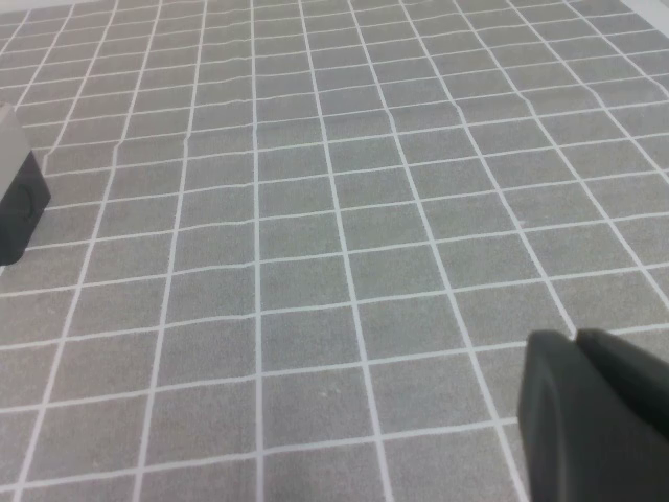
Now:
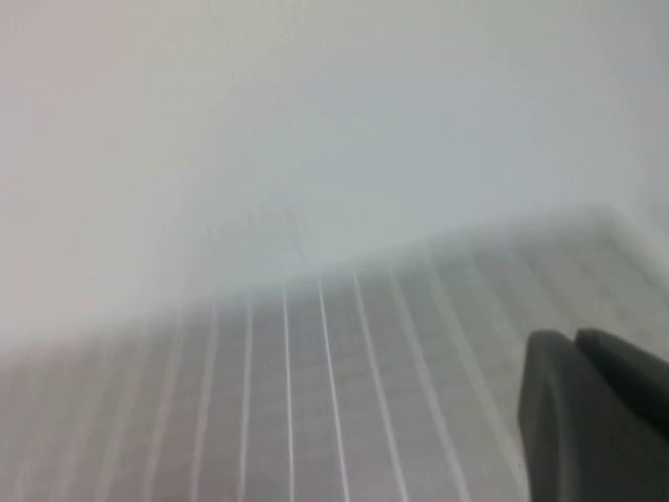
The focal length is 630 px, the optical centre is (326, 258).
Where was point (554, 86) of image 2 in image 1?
out of view
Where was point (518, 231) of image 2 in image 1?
out of view
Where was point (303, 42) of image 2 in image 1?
out of view
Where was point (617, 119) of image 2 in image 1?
out of view
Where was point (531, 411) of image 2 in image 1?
on the gripper
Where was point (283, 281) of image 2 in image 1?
out of view
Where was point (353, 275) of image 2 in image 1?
out of view
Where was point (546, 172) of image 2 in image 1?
out of view
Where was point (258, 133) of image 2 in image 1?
out of view
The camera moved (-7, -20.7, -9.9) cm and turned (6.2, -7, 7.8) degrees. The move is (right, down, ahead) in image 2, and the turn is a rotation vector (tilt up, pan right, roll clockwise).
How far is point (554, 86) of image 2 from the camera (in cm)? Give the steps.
Same point in image 1: out of view, so can't triangulate
Estimated depth ≈ 63.7 cm
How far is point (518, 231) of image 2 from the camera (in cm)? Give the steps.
Same point in image 1: out of view, so can't triangulate
Estimated depth ≈ 71.2 cm
